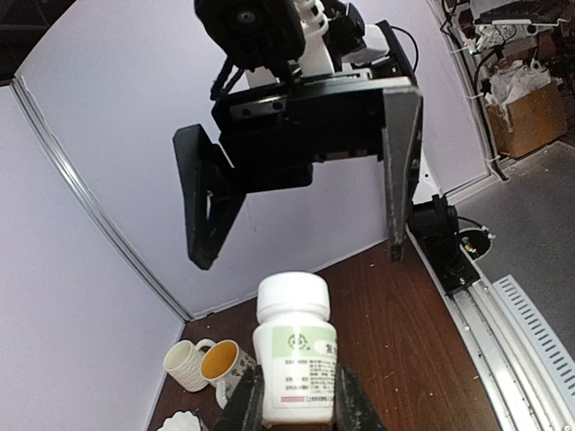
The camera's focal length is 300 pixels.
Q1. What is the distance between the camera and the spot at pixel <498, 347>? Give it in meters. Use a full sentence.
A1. The distance between the lens and the spot at pixel <498, 347> is 0.349 m.

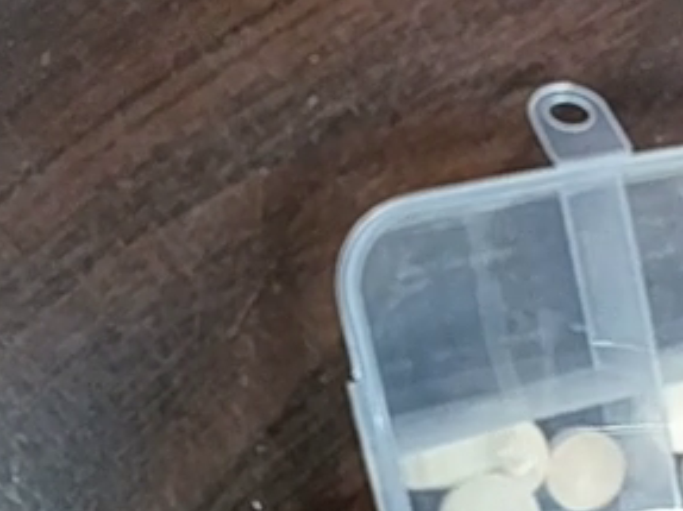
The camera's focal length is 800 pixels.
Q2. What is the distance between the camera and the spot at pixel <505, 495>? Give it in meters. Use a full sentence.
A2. The distance between the lens and the spot at pixel <505, 495> is 0.092 m.

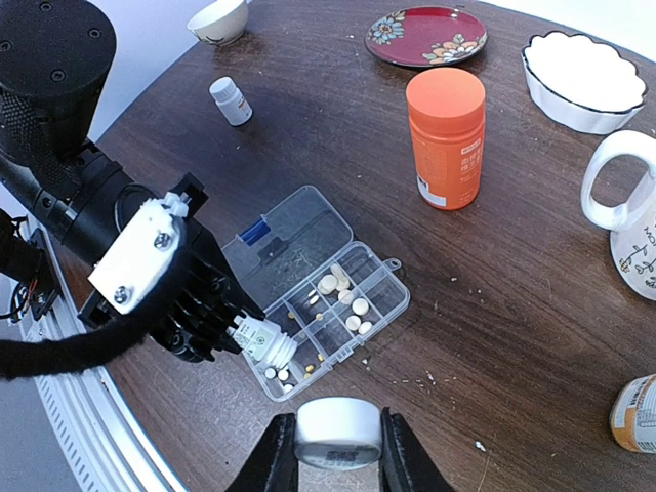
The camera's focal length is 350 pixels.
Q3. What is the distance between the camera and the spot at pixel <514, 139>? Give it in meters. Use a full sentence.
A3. The distance between the lens and the spot at pixel <514, 139> is 0.292 m.

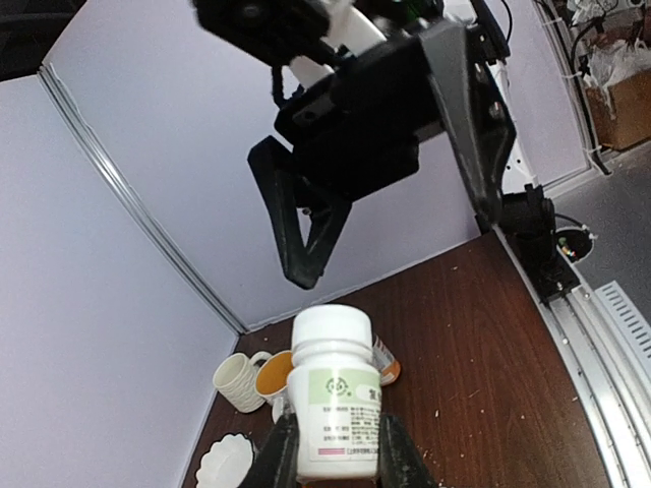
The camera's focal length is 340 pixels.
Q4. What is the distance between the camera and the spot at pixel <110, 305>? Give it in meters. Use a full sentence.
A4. The distance between the lens and the spot at pixel <110, 305> is 0.628 m.

